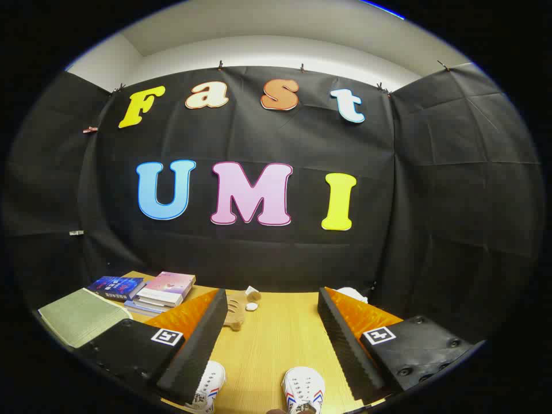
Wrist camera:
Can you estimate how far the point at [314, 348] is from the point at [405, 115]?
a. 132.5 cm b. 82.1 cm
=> a
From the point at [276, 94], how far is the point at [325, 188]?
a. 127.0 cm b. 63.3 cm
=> b
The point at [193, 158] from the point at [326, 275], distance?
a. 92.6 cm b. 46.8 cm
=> a
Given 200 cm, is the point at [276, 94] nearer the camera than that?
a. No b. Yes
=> b
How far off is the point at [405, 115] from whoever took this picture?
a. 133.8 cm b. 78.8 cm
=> b
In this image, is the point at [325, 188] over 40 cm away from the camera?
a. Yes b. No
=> a
